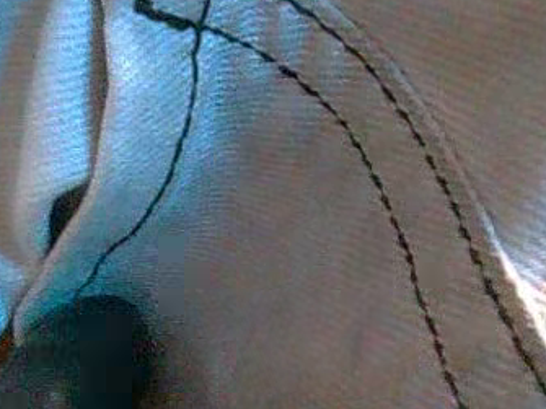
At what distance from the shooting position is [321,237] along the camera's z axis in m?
0.070

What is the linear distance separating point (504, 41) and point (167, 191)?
4.1 cm

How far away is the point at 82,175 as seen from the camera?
0.077 m

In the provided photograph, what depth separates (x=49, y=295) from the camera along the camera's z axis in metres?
0.084

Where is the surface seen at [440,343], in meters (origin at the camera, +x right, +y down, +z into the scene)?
(0.015, 0.013, 0.060)

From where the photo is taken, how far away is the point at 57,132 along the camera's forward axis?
72 millimetres

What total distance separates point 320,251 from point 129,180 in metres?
0.024

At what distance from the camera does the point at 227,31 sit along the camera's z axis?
6.8cm

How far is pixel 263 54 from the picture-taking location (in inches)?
2.69

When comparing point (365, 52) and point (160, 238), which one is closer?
point (365, 52)

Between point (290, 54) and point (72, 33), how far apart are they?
22mm

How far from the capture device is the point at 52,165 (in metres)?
0.075

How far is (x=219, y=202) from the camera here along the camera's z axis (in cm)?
7.9

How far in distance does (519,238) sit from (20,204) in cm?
5.5

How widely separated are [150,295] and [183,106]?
2.8 centimetres

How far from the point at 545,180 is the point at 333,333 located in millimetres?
25

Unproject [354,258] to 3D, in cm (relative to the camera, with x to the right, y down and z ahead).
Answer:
(0.8, 0.5, 6.7)

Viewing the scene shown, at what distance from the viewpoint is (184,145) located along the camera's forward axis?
2.98 inches

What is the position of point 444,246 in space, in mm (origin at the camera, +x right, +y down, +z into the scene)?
(15, 4, 61)
